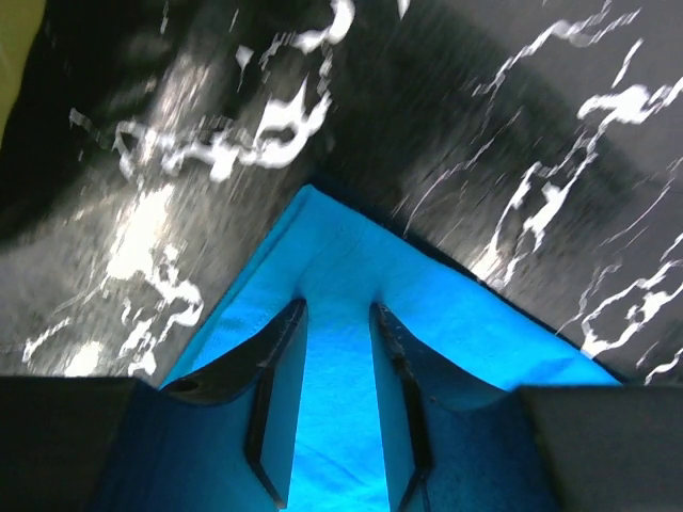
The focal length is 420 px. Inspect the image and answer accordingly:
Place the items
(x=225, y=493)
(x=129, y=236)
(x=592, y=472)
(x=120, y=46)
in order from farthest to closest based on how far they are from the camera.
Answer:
(x=129, y=236), (x=120, y=46), (x=225, y=493), (x=592, y=472)

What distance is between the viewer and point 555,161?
134mm

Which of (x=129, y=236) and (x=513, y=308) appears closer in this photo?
(x=129, y=236)

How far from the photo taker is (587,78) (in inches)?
4.88

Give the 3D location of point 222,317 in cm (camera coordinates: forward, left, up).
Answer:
(15.2, 4.4, -2.1)

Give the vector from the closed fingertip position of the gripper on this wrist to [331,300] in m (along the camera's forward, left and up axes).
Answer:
(0.001, 0.002, 0.005)

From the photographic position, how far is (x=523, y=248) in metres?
0.15

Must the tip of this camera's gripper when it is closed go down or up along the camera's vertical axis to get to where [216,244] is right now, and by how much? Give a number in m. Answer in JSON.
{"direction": "up", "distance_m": 0.024}

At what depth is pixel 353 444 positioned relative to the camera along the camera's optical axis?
181 mm

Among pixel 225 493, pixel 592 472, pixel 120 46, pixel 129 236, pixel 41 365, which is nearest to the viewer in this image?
pixel 592 472

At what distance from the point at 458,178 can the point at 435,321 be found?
2.11 inches

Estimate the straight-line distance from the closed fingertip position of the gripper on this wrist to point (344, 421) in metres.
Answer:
0.06

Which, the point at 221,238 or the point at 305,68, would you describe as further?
the point at 221,238

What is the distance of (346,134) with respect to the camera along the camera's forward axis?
127mm

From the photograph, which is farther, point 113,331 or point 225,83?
point 113,331

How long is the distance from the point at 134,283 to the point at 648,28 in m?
0.18

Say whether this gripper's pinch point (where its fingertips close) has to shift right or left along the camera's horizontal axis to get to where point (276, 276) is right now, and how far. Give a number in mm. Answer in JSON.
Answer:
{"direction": "left", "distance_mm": 21}

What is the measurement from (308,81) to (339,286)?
0.222 ft

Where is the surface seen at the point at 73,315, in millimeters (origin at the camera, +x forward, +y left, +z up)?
(149, 97, -20)

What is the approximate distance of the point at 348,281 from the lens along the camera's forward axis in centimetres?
14.7

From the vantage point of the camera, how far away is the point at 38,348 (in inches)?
6.05

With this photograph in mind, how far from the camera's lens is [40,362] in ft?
0.51

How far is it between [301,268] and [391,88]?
65 millimetres

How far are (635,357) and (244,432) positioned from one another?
17.5 cm

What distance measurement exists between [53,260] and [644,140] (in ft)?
0.65

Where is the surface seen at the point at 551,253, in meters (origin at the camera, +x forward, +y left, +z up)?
(0.149, -0.075, 0.002)

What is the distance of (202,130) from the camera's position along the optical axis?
4.89 inches
